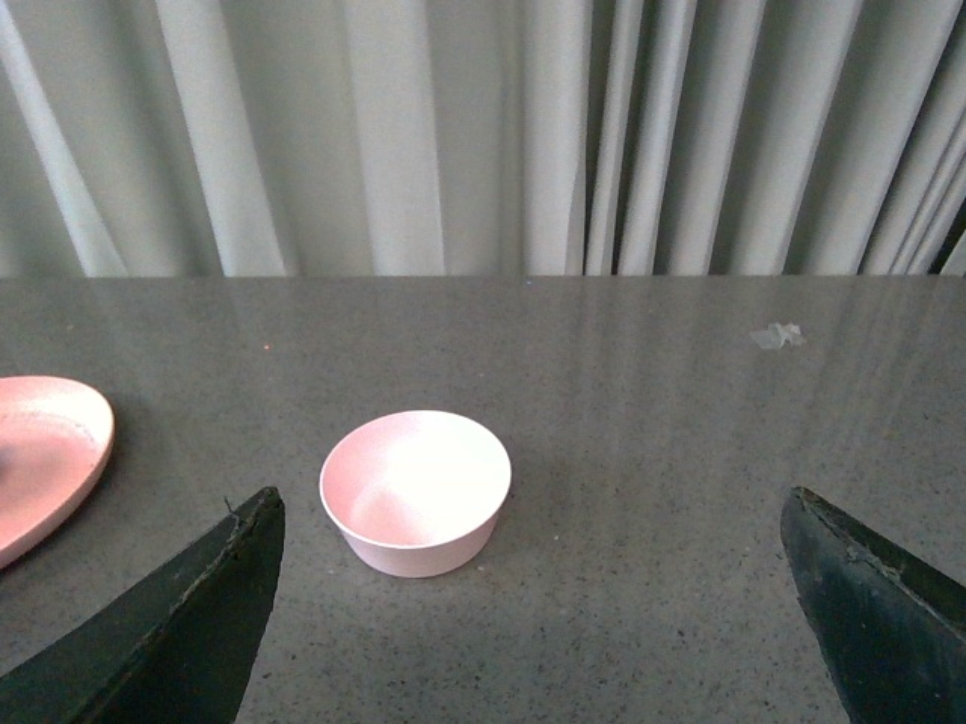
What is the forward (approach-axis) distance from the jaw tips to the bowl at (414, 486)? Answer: 25.9 centimeters
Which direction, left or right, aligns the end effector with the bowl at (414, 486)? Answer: left
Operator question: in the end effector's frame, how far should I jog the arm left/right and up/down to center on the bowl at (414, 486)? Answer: left 5.9 centimeters, down 22.2 centimeters
